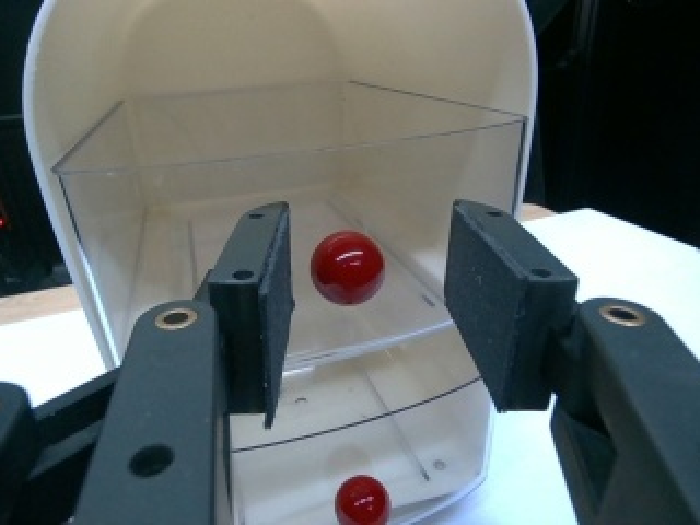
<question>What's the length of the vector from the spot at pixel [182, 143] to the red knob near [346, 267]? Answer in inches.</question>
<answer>7.3 inches.</answer>
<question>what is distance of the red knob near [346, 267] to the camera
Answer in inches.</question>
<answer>3.9 inches.</answer>
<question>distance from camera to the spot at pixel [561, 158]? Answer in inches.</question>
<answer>59.4 inches.</answer>
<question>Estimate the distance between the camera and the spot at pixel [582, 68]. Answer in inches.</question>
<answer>53.7 inches.</answer>
